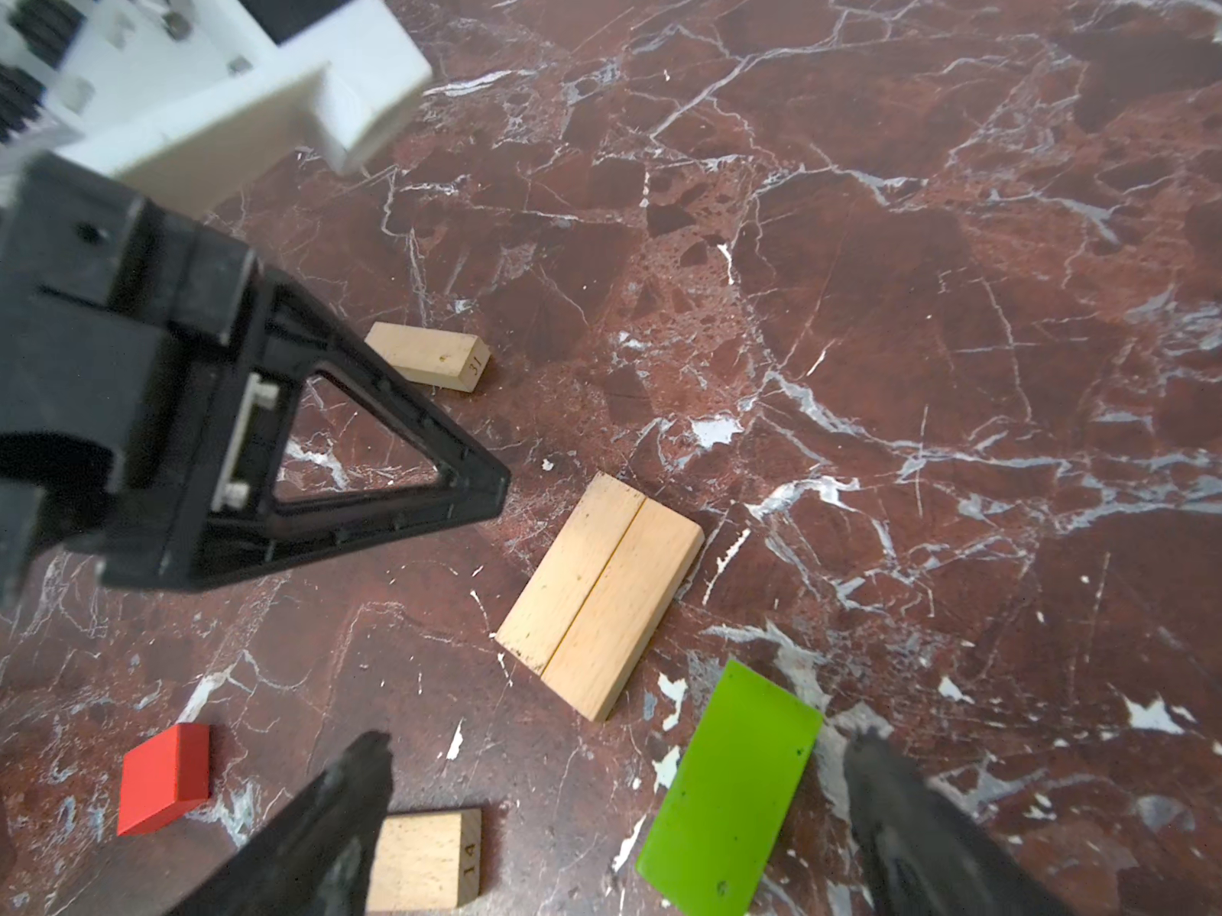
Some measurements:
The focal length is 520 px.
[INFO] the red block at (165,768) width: 1.4 inches.
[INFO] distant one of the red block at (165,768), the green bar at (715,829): The red block.
